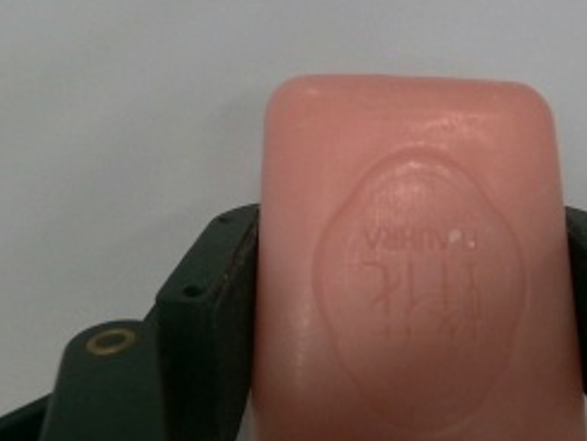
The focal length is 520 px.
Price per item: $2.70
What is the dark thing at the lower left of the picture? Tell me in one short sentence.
It is one of the gripper's dark jaws.
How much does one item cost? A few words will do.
$2.70 per item
I want to know how far the spot at (x=384, y=145) is from the camera. (Unit: cm)
About 8.3 cm.
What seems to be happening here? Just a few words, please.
Gripping a bar of soap
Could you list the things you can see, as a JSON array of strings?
["pink soap bar", "dark gripper jaws", "pale plain background"]
